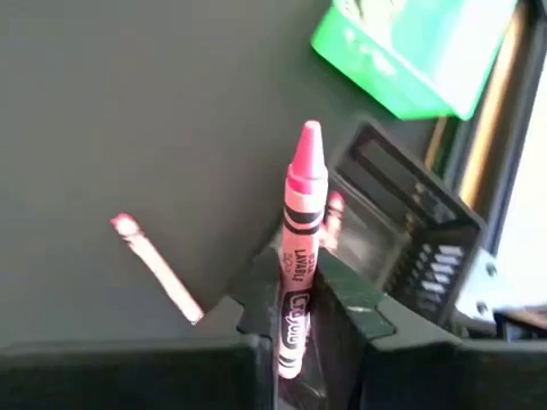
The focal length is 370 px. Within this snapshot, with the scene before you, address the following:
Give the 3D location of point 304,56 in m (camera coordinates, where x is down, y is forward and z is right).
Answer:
(-0.107, 0.266, 0.022)

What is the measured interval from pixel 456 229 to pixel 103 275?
8.82 inches

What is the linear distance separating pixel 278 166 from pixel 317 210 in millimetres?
165

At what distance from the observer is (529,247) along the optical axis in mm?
320

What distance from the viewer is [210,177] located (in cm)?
23.2

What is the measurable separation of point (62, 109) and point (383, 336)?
20.9 centimetres

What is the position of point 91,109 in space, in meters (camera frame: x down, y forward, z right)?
(-0.055, 0.208, -0.104)

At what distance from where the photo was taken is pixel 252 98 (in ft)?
0.81

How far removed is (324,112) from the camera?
10.57 inches

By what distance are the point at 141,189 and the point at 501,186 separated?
27.9 cm

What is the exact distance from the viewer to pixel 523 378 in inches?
1.55

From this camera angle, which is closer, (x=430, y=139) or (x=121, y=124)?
(x=121, y=124)

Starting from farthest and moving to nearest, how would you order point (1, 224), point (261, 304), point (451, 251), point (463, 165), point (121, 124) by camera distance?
point (463, 165), point (451, 251), point (121, 124), point (1, 224), point (261, 304)

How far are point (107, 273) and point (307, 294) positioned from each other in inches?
5.87

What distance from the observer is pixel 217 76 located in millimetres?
239

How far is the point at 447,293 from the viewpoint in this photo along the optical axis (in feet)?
0.75

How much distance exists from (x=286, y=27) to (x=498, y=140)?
7.97 inches

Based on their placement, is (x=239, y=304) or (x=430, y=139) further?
(x=430, y=139)

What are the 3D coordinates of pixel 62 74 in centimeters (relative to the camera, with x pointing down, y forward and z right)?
(-7.4, 20.4, -11.9)

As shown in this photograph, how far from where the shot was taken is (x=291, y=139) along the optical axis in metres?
0.26

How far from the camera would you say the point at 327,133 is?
26.8 centimetres

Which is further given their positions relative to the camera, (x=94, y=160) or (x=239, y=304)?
(x=94, y=160)

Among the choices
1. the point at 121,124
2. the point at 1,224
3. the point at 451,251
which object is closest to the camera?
the point at 1,224
